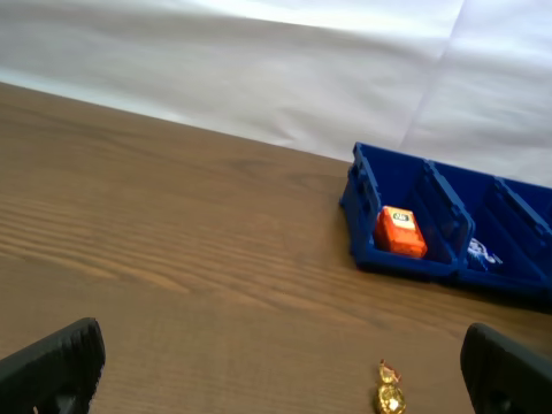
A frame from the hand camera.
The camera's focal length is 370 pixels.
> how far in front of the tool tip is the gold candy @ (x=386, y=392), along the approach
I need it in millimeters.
120 mm in the pointing direction.
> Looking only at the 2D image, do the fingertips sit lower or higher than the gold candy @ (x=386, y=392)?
The fingertips are higher in the 2D image.
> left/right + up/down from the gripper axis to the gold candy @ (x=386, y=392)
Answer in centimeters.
Go 7.6 cm to the right and 17.2 cm down.
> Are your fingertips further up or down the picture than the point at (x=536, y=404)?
The fingertips are further up in the picture.
